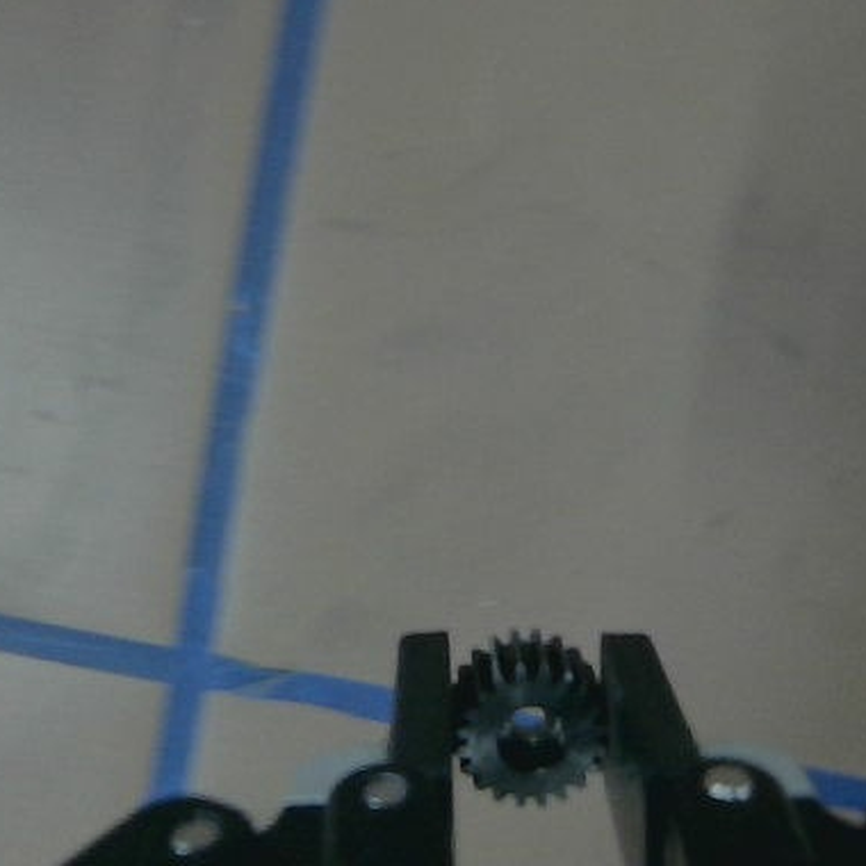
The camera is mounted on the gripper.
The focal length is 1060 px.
Question: Report the depth value at the gear. Answer in centimetres.
Answer: 13.5

Question: Can I get the width of the gear, in centimetres?
Answer: 1.8

